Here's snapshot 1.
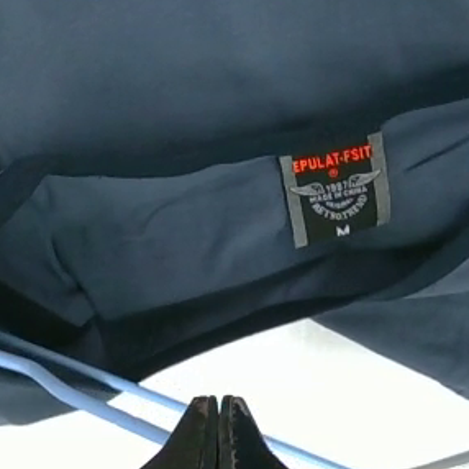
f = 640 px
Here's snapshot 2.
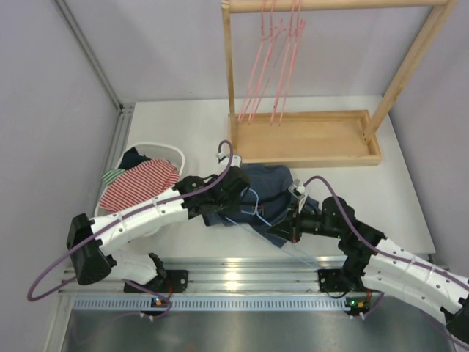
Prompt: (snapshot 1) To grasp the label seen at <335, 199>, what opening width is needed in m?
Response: 0.040 m

